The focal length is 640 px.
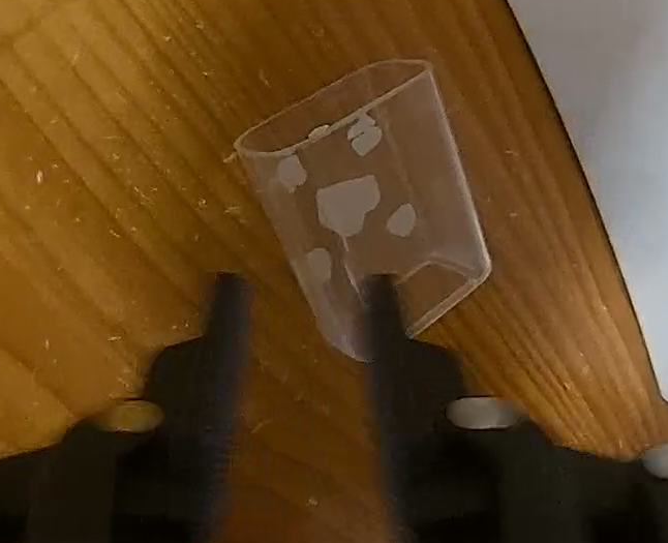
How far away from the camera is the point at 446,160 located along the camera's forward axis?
0.584 ft

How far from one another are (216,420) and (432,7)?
0.437 ft

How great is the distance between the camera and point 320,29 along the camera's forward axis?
0.15 metres

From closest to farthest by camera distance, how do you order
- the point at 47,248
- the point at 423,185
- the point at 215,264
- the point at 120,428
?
the point at 120,428, the point at 47,248, the point at 215,264, the point at 423,185

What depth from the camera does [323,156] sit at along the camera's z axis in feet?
0.52

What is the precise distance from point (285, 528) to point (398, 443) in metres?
0.12

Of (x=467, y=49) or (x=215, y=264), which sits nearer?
(x=215, y=264)

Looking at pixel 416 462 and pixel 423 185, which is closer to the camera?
pixel 416 462

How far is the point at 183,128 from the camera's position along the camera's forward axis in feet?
0.46

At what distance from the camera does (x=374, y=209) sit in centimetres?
17.2

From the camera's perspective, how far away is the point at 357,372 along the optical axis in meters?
0.19

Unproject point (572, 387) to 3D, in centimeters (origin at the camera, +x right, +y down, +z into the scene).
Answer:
(10.0, 5.3, 25.6)

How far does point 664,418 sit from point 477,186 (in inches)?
8.88

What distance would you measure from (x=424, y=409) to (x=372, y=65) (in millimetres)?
104

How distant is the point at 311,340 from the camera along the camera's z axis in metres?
0.18

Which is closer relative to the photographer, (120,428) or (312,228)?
(120,428)

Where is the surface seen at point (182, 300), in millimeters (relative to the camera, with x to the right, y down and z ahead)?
(-37, 8, 153)

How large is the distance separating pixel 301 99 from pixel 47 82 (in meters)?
0.06

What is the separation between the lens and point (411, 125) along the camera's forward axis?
0.17 metres

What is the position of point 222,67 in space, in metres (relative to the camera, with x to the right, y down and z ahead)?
(-0.026, -0.047, 0.141)

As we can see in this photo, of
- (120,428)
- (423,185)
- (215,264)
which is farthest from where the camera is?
(423,185)

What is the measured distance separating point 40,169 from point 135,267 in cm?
3.2

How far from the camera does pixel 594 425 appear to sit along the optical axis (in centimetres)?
27.7
